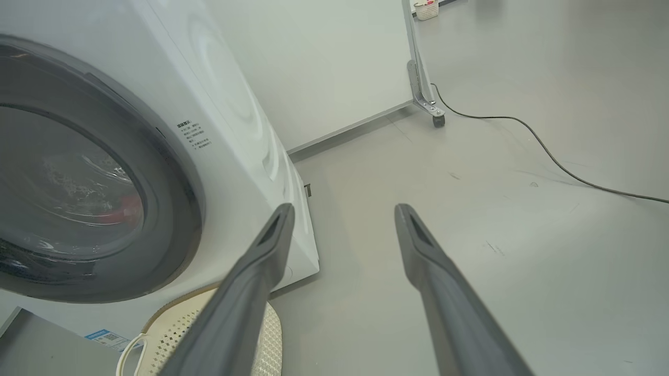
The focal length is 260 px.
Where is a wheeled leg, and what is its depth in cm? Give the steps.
Pixel: (430, 108)
Endpoints: (408, 71), (440, 127)
Size in the image = √((440 - 408)² + (127 - 71)²) = 64 px
True size ≈ 25.4 cm
Distance = focal length · true size / size in the image = 260 · 25.4 / 64 = 103.2 cm
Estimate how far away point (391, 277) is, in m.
0.575
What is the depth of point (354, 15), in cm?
84.3
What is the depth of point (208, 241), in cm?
48.7
